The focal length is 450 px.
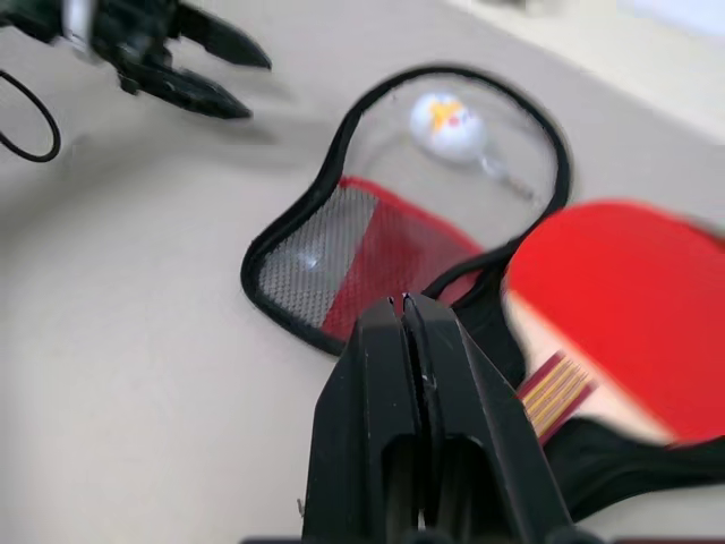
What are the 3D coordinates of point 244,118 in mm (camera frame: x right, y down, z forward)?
(-82, -112, 325)

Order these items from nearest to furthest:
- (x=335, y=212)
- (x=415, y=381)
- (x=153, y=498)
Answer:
1. (x=415, y=381)
2. (x=153, y=498)
3. (x=335, y=212)

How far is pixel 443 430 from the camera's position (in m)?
0.060

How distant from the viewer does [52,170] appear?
12.48 inches

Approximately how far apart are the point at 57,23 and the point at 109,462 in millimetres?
247

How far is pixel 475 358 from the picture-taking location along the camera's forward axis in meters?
0.072

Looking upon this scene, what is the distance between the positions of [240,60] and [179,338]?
200 mm

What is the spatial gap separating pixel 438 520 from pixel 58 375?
24.9cm

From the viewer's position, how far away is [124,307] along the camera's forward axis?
0.265 metres

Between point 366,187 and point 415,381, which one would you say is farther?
point 366,187

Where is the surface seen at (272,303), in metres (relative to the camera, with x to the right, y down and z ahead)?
(-0.048, 0.018, 0.255)

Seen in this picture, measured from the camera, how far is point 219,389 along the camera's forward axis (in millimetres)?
240

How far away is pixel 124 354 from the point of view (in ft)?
0.818

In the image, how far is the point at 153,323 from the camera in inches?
10.22

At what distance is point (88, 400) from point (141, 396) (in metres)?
0.027

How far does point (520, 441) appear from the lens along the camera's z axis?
2.40 inches

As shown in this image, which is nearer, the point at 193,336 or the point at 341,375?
the point at 341,375

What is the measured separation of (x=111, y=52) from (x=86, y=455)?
0.756 feet

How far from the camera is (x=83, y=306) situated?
0.265 metres

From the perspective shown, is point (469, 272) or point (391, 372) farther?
point (469, 272)

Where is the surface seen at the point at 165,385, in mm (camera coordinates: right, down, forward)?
(-103, 61, 241)

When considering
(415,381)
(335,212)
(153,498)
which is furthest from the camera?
(335,212)

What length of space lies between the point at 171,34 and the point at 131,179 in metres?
0.102
